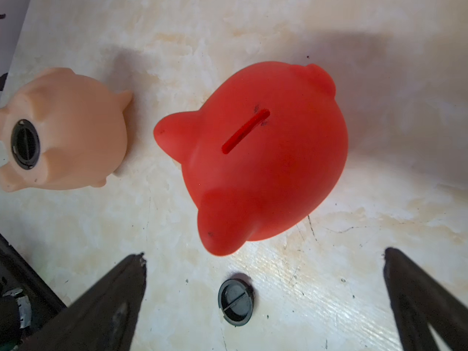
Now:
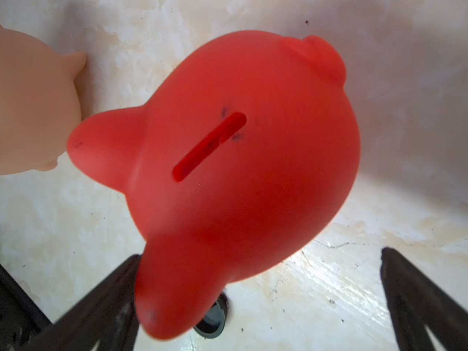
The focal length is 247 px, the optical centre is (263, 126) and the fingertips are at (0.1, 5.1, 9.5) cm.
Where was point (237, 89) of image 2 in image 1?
[263, 95]
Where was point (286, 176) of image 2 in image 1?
[301, 150]
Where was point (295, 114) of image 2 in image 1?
[304, 110]
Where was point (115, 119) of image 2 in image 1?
[182, 117]
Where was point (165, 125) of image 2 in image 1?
[215, 120]
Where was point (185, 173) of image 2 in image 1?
[230, 148]
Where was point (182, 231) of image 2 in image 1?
[228, 186]
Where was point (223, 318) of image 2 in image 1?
[251, 307]
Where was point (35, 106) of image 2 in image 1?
[99, 131]
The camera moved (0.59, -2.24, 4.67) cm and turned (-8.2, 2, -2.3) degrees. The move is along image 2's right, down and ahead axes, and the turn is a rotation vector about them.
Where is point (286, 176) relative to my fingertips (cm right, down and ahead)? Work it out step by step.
Same point in image 1: (301, 150)
Lens distortion: small
With the camera's turn undone = (301, 150) rotated by (8.2, -2, 2.3) degrees = (292, 116)
Shift in y = 116 - 176 = -60 px
Pixels from centre = 116 - 126 = -10 px
Depth = (focal length * move down - pixels from centre * move ahead) / shift = (247 * (-2.24) - (-10) * 4.67) / (-60) = (-553.28 - (-46.7)) / (-60) = -506.58 / (-60) = 8.4 cm
Right of the camera = (x - centre x) * depth / focal length = (286 - 263) * 8.4 / 247 = 0.8 cm
Down from the camera = (y - centre y) * depth / focal length = (176 - 126) * 8.4 / 247 = 1.7 cm
From the fingertips = (right, down, depth) - fingertips = (0.8, 1.7, 8.4) - (0.1, 5.1, 9.5) = (0.7, -3.4, -1.1) cm
Between the fingers? no
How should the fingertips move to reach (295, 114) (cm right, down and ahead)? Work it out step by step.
Same point in image 1: (304, 110)
Lens distortion: small
With the camera's turn undone = (304, 110) rotated by (8.2, -2, 2.3) degrees = (297, 76)
Shift in y = 76 - 114 = -38 px
Pixels from centre = 76 - 126 = -50 px
Depth = (focal length * move down - pixels from centre * move ahead) / shift = (247 * (-2.24) - (-50) * 4.67) / (-38) = (-553.28 - (-233.5)) / (-38) = -319.78 / (-38) = 8.4 cm
Right of the camera = (x - centre x) * depth / focal length = (295 - 263) * 8.4 / 247 = 1.1 cm
Down from the camera = (y - centre y) * depth / focal length = (114 - 126) * 8.4 / 247 = -0.4 cm
From the fingertips = (right, down, depth) - fingertips = (1.1, -0.4, 8.4) - (0.1, 5.1, 9.5) = (1.0, -5.5, -1.1) cm
Between the fingers? no
